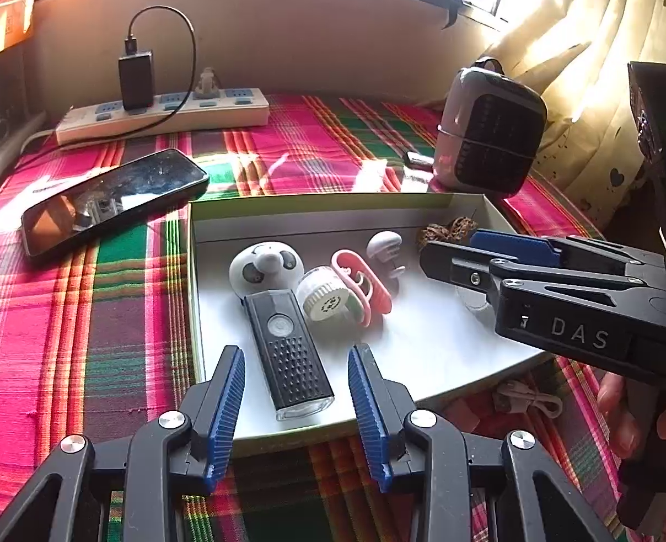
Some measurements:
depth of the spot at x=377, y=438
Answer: The camera is separated from the spot at x=377, y=438 by 7.8 cm.
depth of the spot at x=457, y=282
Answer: The camera is separated from the spot at x=457, y=282 by 14.9 cm.
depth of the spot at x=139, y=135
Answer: The camera is separated from the spot at x=139, y=135 by 31.1 cm.
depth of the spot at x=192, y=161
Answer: The camera is separated from the spot at x=192, y=161 by 26.9 cm.
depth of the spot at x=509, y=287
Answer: The camera is separated from the spot at x=509, y=287 by 10.2 cm.
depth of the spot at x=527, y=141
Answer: The camera is separated from the spot at x=527, y=141 by 29.2 cm.
